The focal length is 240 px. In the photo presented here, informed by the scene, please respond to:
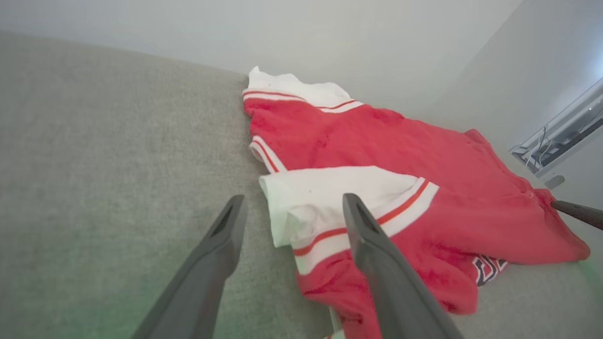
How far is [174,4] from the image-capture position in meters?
0.297

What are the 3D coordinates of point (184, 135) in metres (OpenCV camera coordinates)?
(-0.086, -0.025, 0.174)

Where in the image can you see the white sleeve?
(329, 197)

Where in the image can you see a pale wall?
(329, 34)

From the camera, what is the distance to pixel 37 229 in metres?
0.107

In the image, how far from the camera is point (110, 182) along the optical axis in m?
0.134

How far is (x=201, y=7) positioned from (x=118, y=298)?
35.1cm

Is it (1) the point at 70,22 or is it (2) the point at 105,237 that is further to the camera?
(1) the point at 70,22

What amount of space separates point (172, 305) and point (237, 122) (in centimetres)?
16.4

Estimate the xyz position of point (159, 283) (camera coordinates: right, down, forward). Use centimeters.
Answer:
(-6.6, 5.3, 11.1)

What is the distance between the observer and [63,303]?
9.5 centimetres

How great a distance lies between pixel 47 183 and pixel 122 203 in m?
0.041

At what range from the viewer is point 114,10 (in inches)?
11.01

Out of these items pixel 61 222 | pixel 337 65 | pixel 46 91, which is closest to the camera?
pixel 61 222

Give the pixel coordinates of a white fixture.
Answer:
[562,138]

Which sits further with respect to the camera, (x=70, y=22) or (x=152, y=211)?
(x=70, y=22)

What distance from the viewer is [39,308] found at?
90 mm

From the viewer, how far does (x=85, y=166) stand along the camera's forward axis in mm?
135

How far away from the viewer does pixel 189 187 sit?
5.85 inches
